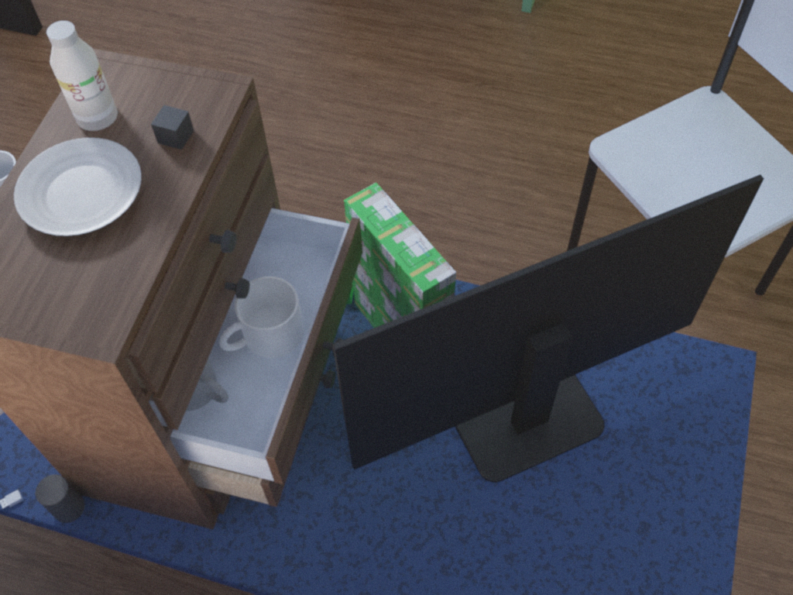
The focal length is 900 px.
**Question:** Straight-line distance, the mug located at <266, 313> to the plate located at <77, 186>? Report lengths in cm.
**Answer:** 35

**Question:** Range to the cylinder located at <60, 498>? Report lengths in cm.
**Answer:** 131

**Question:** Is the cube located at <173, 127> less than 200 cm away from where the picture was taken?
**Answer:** Yes

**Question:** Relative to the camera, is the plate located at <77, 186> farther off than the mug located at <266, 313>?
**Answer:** No

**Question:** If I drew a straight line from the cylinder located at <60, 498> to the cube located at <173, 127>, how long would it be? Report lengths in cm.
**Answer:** 60

